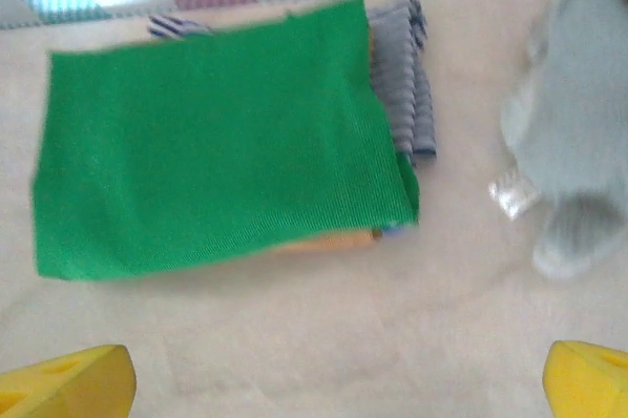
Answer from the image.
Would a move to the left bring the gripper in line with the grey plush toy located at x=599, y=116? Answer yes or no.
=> No
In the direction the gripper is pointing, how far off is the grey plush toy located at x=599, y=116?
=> It's 0.138 m.
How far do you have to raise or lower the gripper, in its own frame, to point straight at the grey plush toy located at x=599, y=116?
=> Move 0.024 m up.
